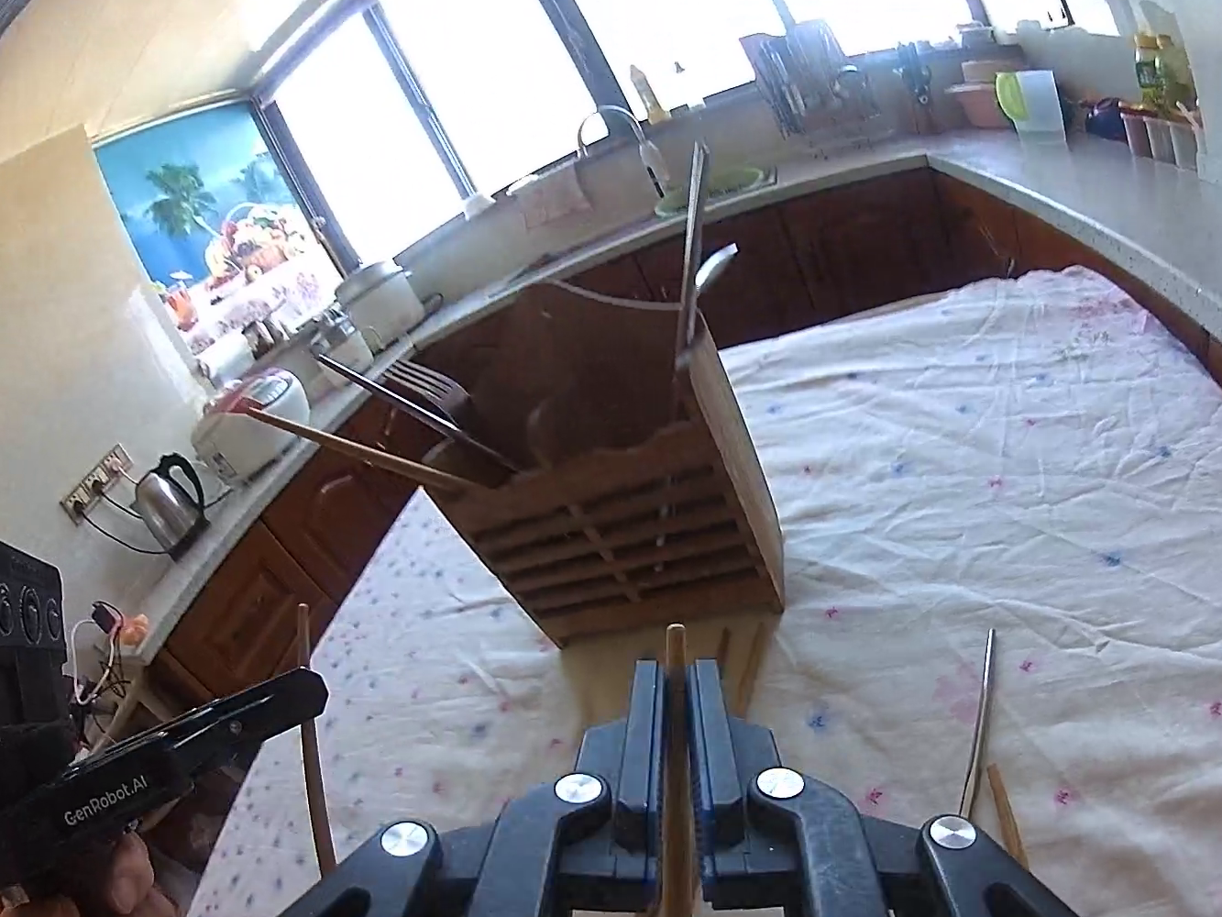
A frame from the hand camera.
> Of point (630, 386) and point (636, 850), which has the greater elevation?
point (636, 850)
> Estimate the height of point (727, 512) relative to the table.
approximately 68 millimeters
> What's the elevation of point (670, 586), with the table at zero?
approximately 29 millimeters
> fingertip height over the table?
approximately 116 millimeters
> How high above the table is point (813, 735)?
approximately 0 millimeters
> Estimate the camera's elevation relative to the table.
approximately 219 millimeters
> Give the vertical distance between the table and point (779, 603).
approximately 0 millimeters
